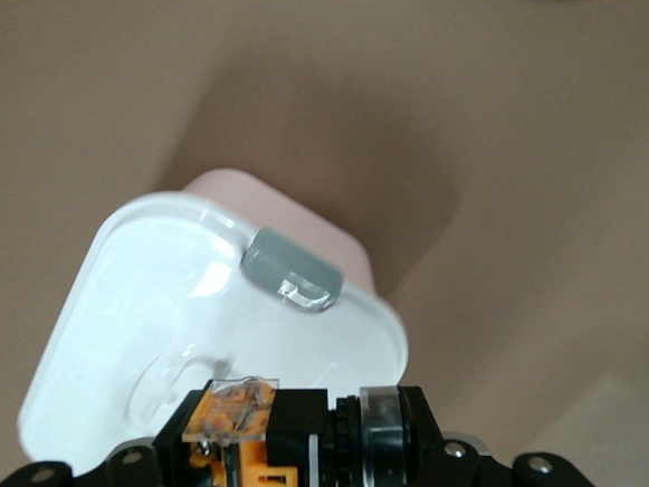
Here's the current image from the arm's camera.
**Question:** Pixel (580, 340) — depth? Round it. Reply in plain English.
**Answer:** Roughly 48 cm.

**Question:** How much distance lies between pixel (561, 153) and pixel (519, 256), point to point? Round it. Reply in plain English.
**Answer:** Roughly 11 cm in a straight line.

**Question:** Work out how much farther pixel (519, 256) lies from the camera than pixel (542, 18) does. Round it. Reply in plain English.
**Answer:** by 10 cm

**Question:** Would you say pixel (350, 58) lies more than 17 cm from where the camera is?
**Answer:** Yes

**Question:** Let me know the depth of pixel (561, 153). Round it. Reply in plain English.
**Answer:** It's about 38 cm away.

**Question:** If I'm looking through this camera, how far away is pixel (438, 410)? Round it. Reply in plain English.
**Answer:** Roughly 55 cm.

